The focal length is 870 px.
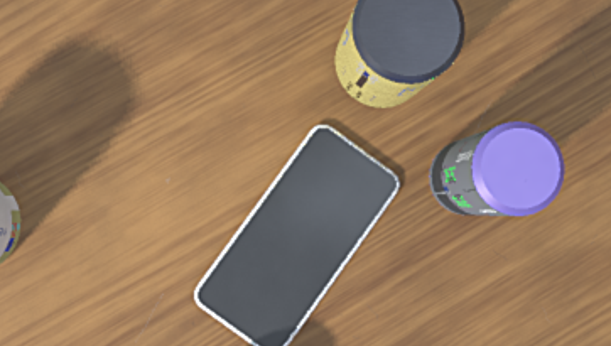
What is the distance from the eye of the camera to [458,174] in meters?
0.52

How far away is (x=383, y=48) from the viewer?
492 mm

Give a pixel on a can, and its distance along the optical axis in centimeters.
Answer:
[498,171], 48.0 centimeters

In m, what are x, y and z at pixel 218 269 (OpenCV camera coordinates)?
(-0.059, 0.065, 0.595)

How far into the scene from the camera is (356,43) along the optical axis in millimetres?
495

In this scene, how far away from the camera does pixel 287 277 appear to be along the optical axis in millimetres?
597

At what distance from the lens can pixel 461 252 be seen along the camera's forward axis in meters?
0.61

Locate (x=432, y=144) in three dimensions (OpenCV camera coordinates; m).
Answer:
(0.091, -0.020, 0.615)

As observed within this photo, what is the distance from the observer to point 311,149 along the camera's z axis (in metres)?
0.60

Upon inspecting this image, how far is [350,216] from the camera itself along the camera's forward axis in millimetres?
601

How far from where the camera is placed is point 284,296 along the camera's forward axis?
1.957 feet
